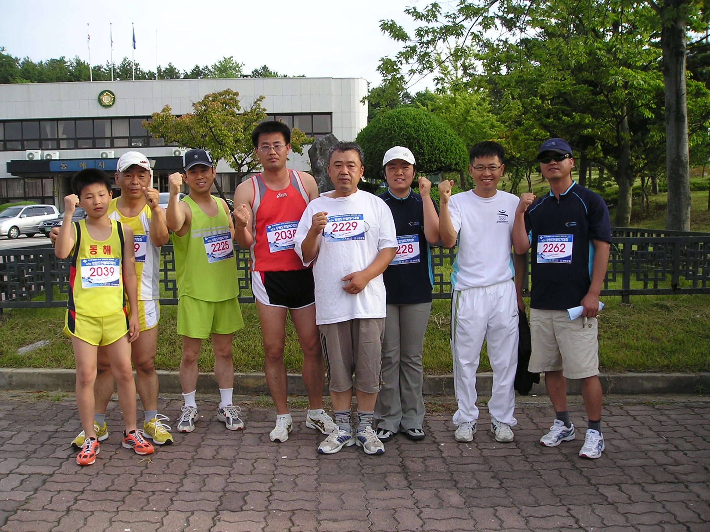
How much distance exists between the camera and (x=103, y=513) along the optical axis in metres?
3.33

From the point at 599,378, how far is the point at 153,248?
4.17 m

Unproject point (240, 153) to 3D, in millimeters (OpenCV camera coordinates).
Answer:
(-5334, -5270, 27188)

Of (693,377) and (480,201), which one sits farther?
(693,377)

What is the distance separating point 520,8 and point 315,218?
7.26 metres

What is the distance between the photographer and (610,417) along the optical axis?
16.1 ft

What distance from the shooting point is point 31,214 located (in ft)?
94.9

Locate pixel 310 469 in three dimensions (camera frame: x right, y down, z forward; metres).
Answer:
(-0.30, 1.39, 3.97)

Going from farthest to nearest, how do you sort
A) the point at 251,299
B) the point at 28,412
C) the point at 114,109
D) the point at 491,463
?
the point at 114,109 > the point at 251,299 > the point at 28,412 > the point at 491,463

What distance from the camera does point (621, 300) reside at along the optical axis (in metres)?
7.39

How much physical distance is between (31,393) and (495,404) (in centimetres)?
437

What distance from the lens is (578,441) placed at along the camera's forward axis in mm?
4418

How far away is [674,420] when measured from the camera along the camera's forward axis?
15.8 feet

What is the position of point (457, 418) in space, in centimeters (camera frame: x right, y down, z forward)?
(79, 118, 451)

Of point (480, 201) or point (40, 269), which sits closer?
point (480, 201)

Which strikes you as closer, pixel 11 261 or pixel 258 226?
pixel 258 226

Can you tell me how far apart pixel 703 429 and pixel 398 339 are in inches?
99.3

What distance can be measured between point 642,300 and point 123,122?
3770 centimetres

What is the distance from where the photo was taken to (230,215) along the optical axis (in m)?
4.97

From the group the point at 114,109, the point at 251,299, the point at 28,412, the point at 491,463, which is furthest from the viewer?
the point at 114,109

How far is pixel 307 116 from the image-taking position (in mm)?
37719

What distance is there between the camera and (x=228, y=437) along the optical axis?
4531mm

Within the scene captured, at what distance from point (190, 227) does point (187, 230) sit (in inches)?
1.6
